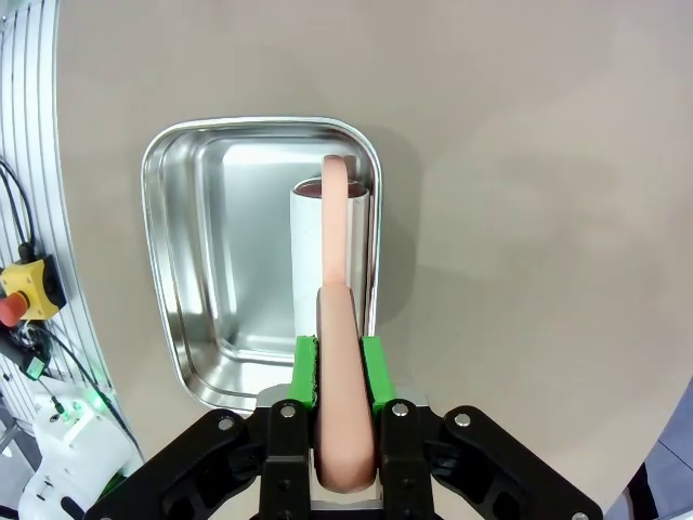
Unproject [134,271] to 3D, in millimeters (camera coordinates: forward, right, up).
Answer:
(275, -166, -4)

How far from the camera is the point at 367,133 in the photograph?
0.230 metres

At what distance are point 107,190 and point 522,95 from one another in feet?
0.966

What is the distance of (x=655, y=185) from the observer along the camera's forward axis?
0.224 m

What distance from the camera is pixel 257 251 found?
0.264 metres

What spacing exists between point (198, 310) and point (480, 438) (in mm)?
220

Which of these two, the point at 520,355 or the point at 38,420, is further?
the point at 38,420

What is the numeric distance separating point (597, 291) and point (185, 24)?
0.349m

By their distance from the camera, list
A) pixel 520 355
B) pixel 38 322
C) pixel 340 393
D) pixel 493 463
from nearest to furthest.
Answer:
pixel 493 463 < pixel 340 393 < pixel 520 355 < pixel 38 322

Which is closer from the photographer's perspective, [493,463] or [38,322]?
[493,463]

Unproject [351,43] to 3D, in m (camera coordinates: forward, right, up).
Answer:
(0.209, 0.002, 0.133)

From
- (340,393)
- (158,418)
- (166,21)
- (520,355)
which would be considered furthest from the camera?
(158,418)

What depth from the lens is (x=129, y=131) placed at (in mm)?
234

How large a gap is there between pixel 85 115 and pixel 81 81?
0.087 feet

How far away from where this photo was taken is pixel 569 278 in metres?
0.257

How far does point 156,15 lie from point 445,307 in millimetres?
287

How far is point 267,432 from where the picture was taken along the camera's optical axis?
9.5 centimetres

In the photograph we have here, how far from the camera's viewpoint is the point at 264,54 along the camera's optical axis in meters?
0.214

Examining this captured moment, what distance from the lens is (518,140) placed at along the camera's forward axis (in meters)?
0.224

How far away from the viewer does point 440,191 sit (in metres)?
0.240

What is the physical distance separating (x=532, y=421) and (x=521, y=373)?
0.064 m

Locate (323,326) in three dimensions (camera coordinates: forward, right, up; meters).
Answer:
(0.146, -0.009, -0.023)
